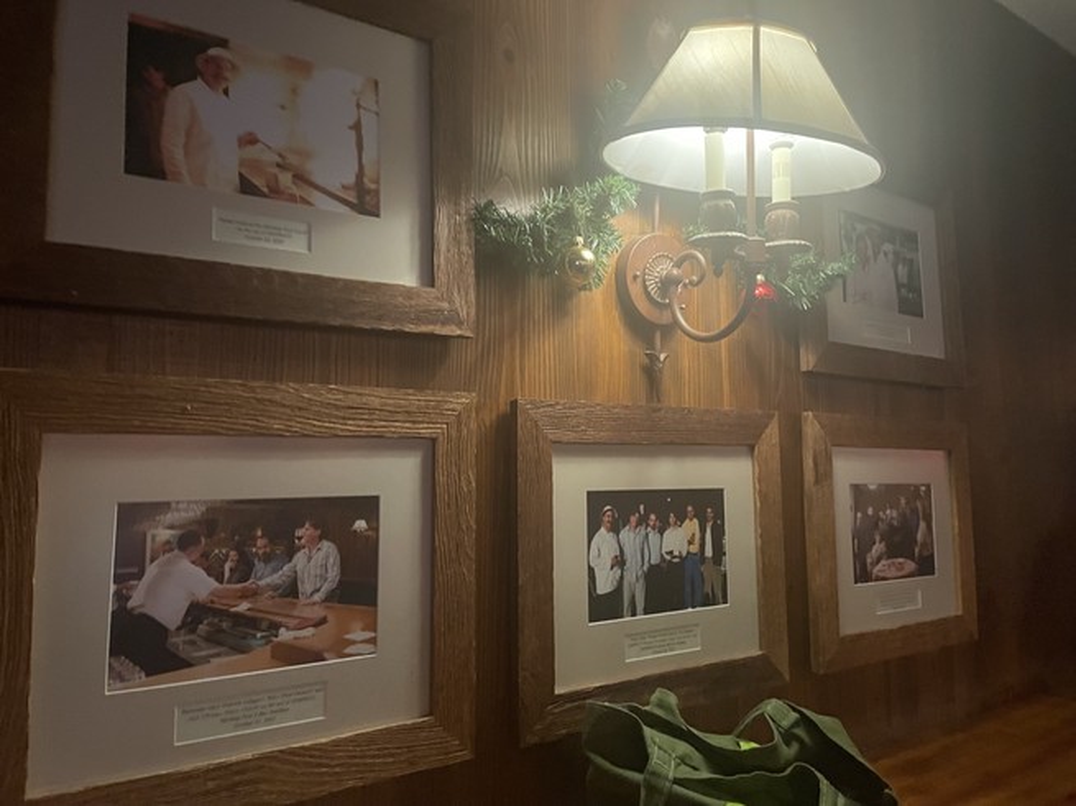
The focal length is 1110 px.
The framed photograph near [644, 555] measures 0.4 meters across.
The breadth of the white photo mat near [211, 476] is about 0.4 meters.
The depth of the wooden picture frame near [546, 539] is 1.3 meters.
